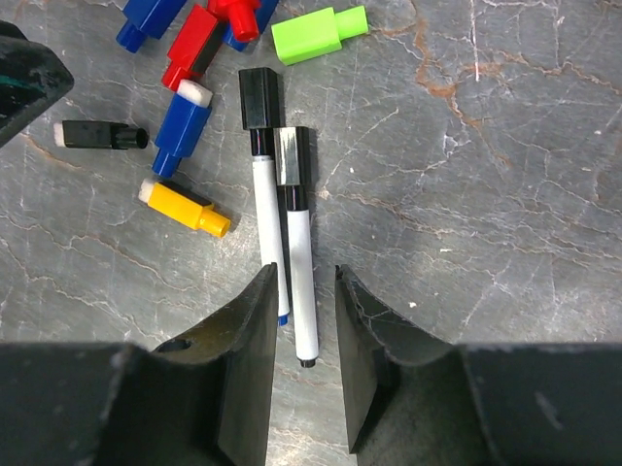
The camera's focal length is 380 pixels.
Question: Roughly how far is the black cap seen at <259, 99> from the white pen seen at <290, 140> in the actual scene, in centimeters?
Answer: 2.0 centimeters

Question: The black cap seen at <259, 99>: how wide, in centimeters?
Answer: 1.5 centimeters

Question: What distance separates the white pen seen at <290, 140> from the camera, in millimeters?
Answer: 145 millimeters

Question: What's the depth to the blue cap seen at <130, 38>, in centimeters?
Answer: 15.4 centimeters

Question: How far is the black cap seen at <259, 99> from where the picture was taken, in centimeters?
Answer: 14.6 centimeters

